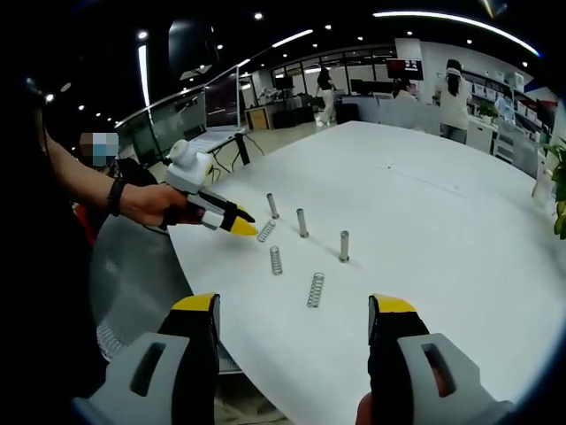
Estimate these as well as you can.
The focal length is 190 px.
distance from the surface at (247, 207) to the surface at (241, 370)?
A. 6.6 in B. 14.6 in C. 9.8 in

B

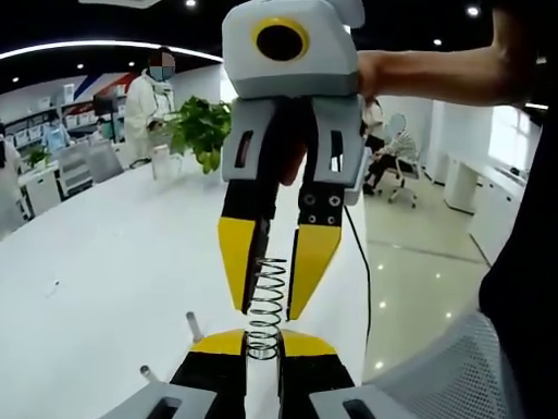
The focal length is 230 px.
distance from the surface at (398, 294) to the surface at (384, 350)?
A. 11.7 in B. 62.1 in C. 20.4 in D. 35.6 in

C

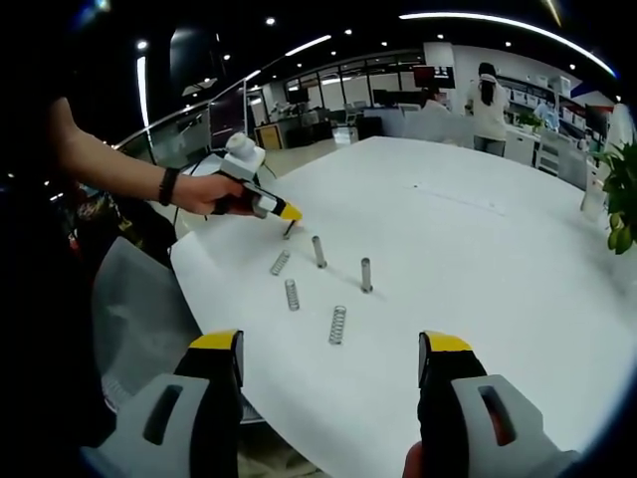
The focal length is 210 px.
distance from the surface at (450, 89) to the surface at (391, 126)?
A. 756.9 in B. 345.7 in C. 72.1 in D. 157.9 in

C

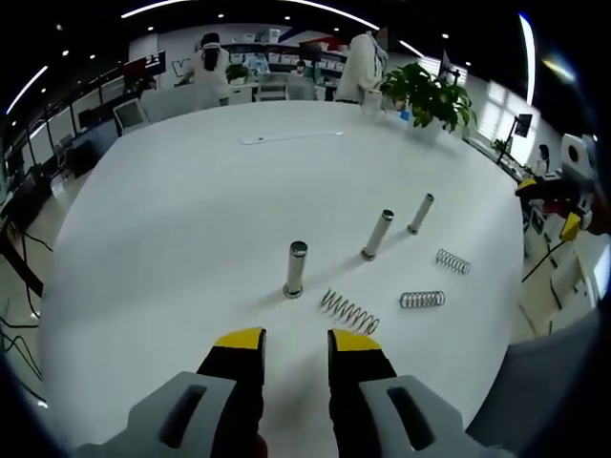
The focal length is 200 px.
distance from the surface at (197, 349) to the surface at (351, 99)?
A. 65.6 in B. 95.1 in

A

